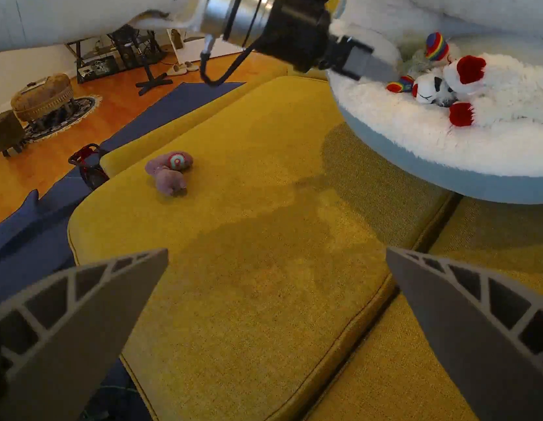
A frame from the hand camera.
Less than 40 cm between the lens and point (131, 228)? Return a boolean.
False
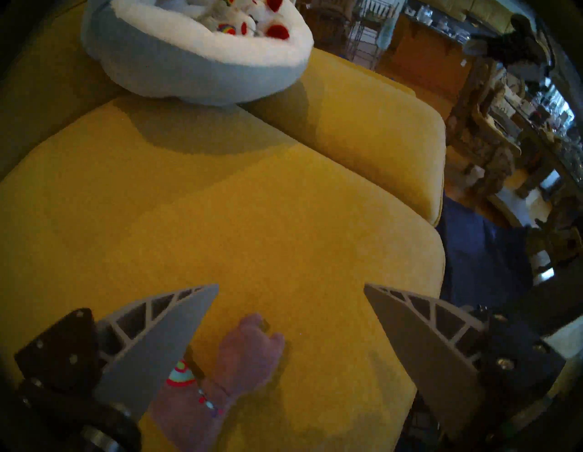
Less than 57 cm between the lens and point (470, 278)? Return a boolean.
False
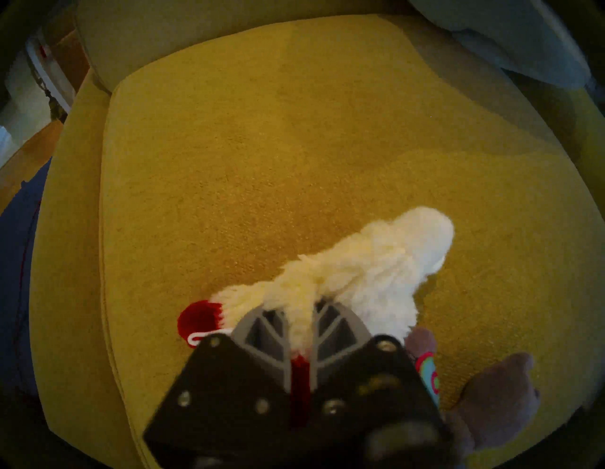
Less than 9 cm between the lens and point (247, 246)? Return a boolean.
False
